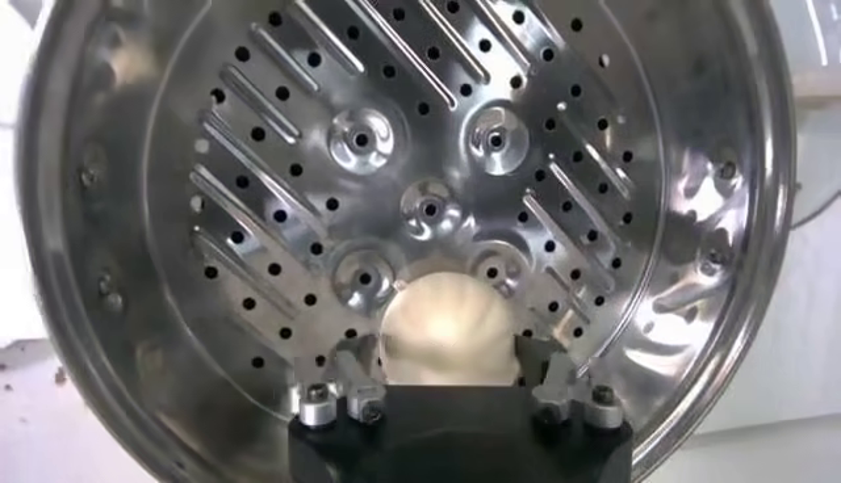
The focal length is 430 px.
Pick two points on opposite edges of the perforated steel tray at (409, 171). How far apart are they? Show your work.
True size ≈ 37.1 cm
Edge pixels: (29, 240), (783, 240)
Apparent size = 783 - 29 = 754 px
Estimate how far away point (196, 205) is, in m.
0.24
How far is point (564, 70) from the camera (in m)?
0.25
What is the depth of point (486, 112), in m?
0.25
